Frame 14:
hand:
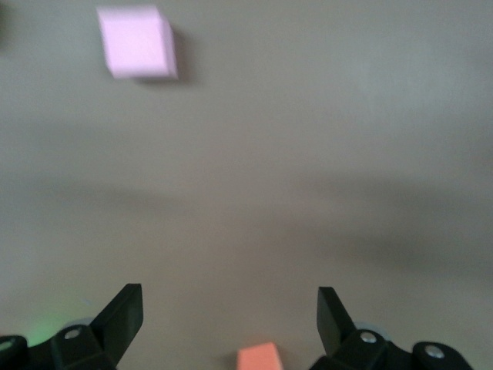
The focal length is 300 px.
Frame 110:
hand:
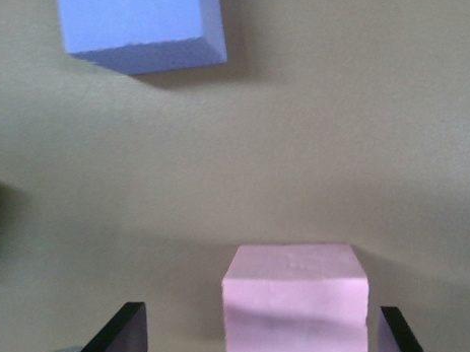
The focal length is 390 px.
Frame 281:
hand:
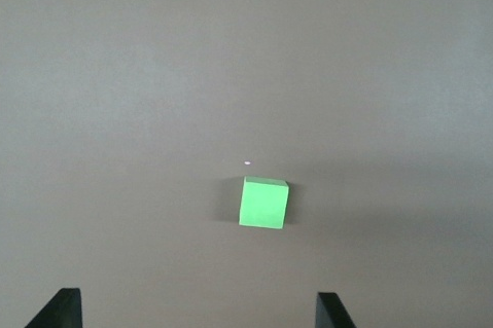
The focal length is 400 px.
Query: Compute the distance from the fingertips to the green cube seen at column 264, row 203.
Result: 15.2 in in a straight line.
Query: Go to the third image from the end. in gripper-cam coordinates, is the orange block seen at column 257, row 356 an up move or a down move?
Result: Go down to aim at the orange block seen at column 257, row 356.
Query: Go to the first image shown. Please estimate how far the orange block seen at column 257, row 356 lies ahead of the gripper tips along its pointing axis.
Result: Approx. 11.4 in.
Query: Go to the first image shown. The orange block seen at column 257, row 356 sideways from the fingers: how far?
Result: Estimate: 0.9 in to the right.
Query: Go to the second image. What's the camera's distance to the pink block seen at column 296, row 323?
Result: Estimated at 6.6 in.
